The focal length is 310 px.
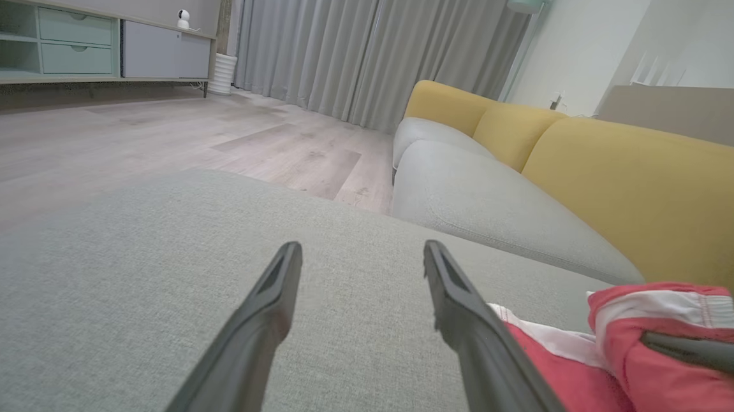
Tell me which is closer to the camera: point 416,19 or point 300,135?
point 300,135

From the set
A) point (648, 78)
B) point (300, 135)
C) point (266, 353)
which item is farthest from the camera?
point (300, 135)

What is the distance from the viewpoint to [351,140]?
2.807 metres

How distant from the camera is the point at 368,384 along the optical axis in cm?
20.5

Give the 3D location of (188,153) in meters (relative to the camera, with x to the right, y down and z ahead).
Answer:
(-0.845, -0.248, 1.467)

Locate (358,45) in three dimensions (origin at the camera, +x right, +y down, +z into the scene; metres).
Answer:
(-0.099, -1.731, 3.459)

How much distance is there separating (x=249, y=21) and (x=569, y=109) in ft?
10.733

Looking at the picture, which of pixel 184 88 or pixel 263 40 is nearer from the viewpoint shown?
pixel 184 88

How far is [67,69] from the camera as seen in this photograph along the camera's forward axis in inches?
58.25

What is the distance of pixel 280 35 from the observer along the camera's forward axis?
137.50 inches

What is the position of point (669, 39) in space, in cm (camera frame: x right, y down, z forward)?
(151.3, -84.0, 155.4)

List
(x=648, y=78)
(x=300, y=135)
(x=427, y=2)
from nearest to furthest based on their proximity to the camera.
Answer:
(x=648, y=78), (x=300, y=135), (x=427, y=2)

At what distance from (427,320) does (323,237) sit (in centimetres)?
15.2

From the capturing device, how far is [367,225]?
0.432 metres

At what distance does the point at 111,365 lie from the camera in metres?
0.172

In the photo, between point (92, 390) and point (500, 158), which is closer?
point (92, 390)

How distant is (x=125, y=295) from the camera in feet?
0.716

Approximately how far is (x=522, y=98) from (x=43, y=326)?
10.576 ft

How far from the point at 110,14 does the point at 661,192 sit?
2.448 meters

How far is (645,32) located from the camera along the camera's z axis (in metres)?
1.561

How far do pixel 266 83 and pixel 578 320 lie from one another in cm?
393.5

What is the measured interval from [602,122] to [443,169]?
2.424ft

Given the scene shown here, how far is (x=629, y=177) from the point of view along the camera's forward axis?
0.926 m
